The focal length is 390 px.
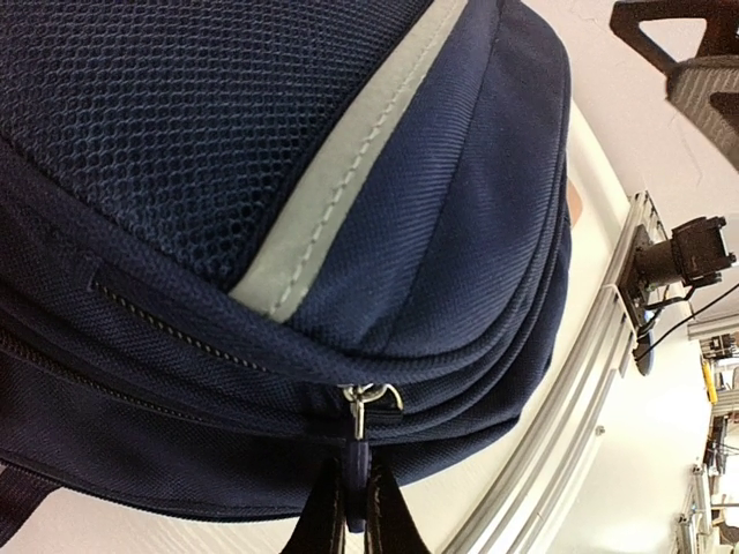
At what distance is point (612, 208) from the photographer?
0.52m

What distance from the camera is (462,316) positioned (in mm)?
76

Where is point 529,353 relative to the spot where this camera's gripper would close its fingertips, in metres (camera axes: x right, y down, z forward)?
(0.053, -0.025, 0.021)

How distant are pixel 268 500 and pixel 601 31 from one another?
0.73 m

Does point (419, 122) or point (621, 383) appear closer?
point (419, 122)

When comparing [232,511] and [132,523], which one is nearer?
[232,511]

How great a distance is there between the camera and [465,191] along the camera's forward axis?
0.08m

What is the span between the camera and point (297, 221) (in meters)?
0.06

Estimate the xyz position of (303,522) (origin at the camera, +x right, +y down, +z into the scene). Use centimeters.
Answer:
(-1.1, 4.8, 6.3)

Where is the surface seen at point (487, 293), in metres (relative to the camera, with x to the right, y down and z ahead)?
(0.027, 0.005, 0.080)

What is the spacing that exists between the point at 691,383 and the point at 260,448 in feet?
2.79

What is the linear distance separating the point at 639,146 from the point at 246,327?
0.73 m

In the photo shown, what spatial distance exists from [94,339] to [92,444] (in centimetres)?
4.5

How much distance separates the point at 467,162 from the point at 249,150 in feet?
0.17

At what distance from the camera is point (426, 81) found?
0.273 feet

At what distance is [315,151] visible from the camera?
6.7 cm

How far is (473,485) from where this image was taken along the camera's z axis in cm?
25.4

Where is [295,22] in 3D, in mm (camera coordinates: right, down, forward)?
(-14, -52, 71)

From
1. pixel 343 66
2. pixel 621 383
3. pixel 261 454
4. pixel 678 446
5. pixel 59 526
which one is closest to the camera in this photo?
pixel 343 66

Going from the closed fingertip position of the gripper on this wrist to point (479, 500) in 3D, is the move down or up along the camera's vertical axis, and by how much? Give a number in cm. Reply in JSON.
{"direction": "down", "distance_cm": 12.3}

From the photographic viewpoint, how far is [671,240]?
0.42m

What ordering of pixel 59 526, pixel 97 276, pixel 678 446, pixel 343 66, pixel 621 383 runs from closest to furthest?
pixel 97 276, pixel 343 66, pixel 59 526, pixel 621 383, pixel 678 446

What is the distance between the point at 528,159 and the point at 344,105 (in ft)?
0.19

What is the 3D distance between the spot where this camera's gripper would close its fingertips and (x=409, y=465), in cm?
1.6

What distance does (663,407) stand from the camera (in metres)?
0.46

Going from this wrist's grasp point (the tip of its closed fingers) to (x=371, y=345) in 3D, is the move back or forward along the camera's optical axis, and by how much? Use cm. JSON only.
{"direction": "back", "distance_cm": 2.7}

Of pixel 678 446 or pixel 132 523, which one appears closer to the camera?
pixel 132 523
